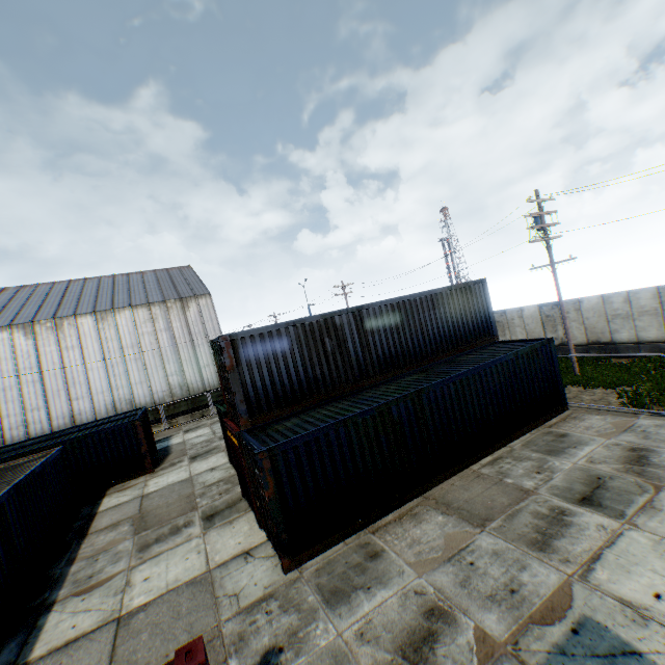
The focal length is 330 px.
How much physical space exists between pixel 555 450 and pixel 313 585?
840 centimetres

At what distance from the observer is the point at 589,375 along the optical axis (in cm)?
1642

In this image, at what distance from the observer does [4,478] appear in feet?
38.5

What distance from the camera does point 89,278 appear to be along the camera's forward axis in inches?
1527

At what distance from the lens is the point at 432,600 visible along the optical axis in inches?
250

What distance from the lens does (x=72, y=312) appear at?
29.7 m

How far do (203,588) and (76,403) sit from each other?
26.2m

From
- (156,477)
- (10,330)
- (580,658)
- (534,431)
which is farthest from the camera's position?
(10,330)

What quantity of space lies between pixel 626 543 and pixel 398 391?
6108 millimetres

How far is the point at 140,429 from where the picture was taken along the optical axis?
58.0 feet

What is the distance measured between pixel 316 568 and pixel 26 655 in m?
6.59

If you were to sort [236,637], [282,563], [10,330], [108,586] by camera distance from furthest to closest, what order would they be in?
1. [10,330]
2. [108,586]
3. [282,563]
4. [236,637]

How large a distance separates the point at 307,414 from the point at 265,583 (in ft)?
14.7

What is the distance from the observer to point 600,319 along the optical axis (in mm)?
19422

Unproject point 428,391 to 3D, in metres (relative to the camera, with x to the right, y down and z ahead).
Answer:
(2.99, 1.83, 10.34)

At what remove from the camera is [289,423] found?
33.3 ft

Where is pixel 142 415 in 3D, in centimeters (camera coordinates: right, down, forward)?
(-1119, 488, 1962)

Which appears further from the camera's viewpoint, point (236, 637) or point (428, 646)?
point (236, 637)

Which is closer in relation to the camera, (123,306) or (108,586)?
(108,586)

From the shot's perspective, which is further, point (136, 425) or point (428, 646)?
point (136, 425)

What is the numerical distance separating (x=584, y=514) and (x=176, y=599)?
32.1 feet

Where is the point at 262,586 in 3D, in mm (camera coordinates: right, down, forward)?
(-1632, 5913, 7738)

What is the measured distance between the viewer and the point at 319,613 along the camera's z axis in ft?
21.8
